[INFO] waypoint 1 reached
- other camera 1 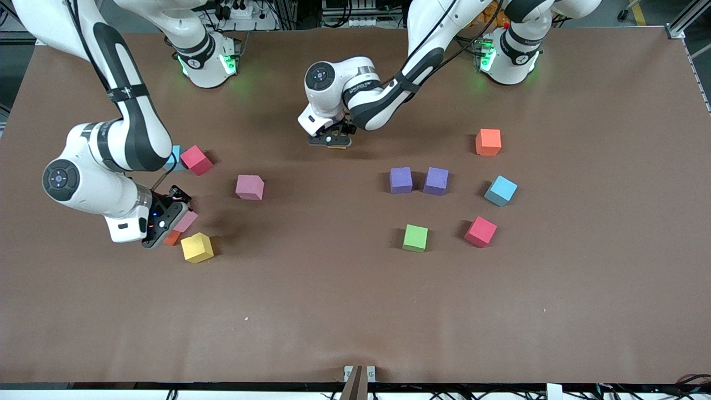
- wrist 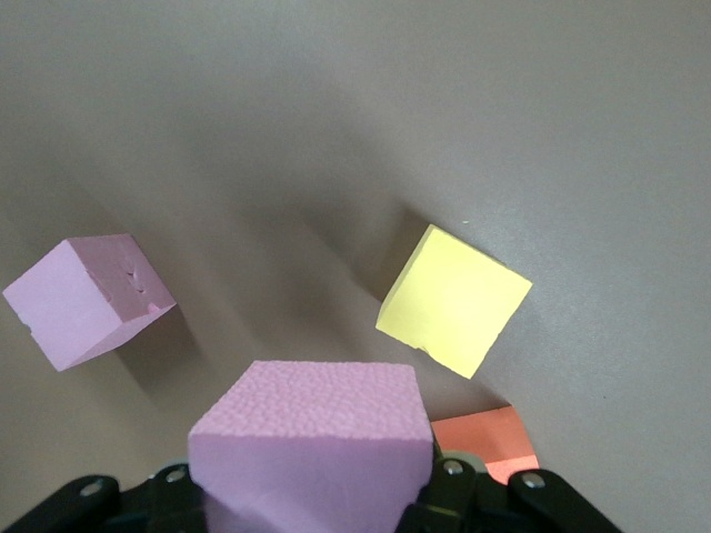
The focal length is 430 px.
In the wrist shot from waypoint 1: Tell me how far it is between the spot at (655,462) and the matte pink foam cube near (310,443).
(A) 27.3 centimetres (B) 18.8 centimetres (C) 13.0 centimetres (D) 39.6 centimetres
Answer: (A) 27.3 centimetres
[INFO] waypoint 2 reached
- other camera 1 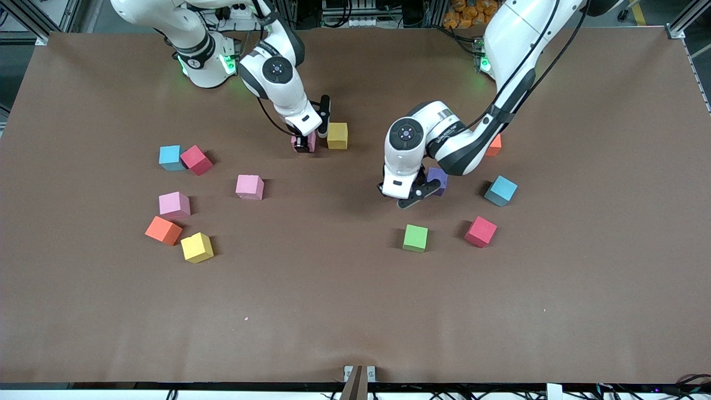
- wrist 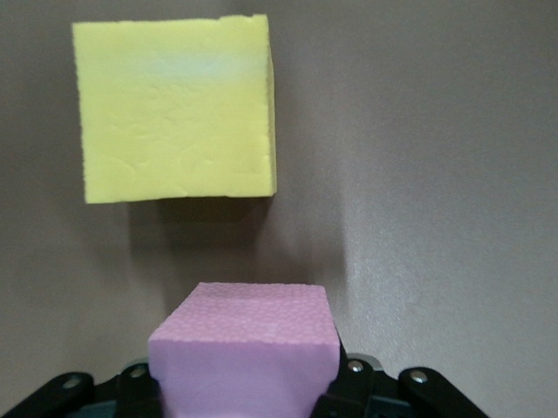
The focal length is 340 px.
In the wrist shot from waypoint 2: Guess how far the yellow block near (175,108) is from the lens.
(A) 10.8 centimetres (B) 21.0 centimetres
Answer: (A) 10.8 centimetres
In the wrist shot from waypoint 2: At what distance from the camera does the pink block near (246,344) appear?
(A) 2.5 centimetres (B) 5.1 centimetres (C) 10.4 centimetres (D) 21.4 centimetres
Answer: (C) 10.4 centimetres
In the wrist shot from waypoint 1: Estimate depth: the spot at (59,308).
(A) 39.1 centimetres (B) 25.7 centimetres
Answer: (B) 25.7 centimetres
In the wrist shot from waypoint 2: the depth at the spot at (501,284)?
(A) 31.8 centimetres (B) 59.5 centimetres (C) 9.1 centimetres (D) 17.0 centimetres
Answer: (D) 17.0 centimetres
